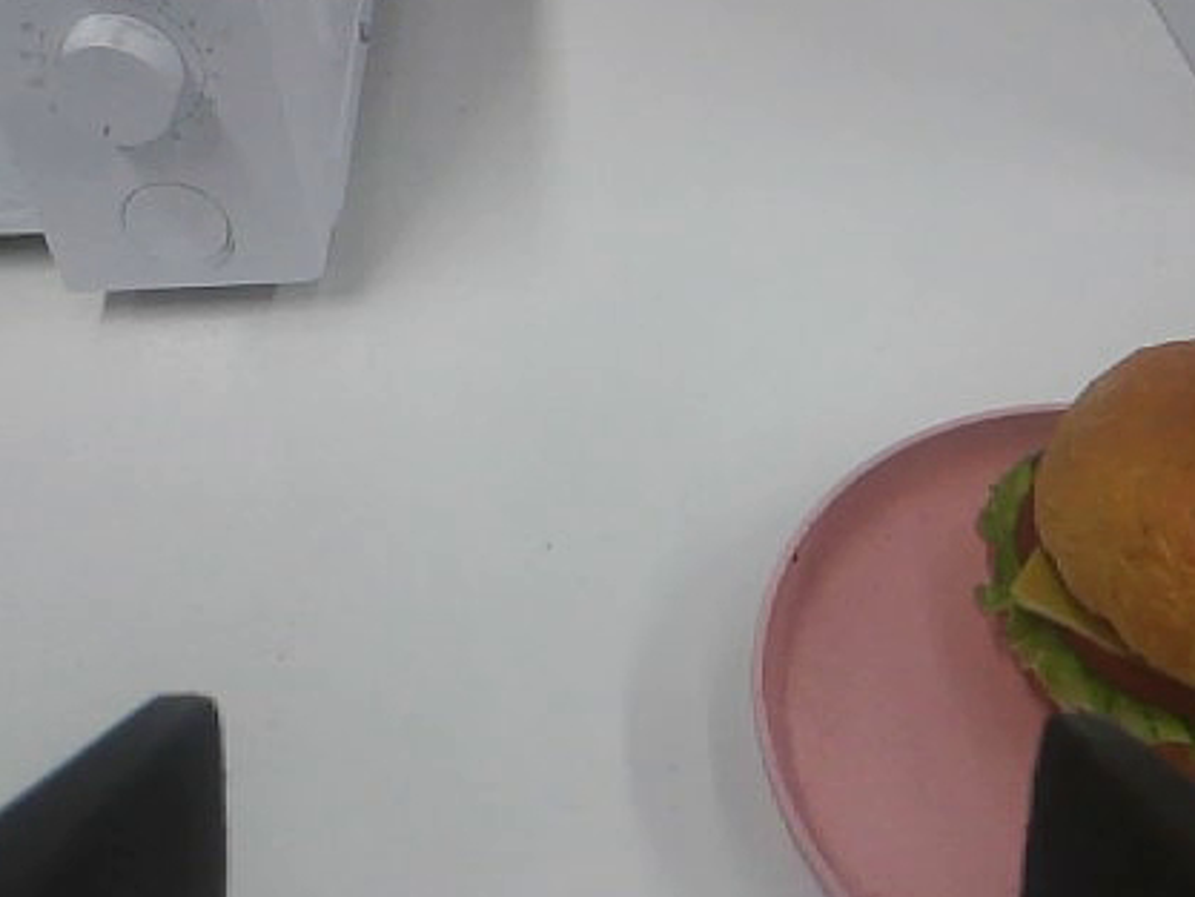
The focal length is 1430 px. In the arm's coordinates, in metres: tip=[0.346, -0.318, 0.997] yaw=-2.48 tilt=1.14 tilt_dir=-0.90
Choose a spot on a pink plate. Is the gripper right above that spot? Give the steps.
Pink plate: pixel (898, 772)
Spot straight below the gripper: below the image
Gap right in the image ≈ 0.075 m
Gap up in the image ≈ 0.145 m
Image right, in the arm's axes = (cos(yaw), sin(yaw)) = (cos(-2.48), sin(-2.48)) = (-0.789, -0.614)
Image up, in the arm's axes = (-sin(yaw), cos(yaw)) = (0.614, -0.789)
Move = gap right × image right + gap up × image up = 0.075 × (-0.789, -0.614) + 0.145 × (0.614, -0.789) = (0.030, -0.160) m
Target = tip + move = (0.346, -0.318) + (0.030, -0.160) = (0.376, -0.478) m
Length of the move = √(0.030² + (-0.160)²) = 0.163 m
Lined up (within 0.02 m)? 0.163 ≥ 0.02, so no
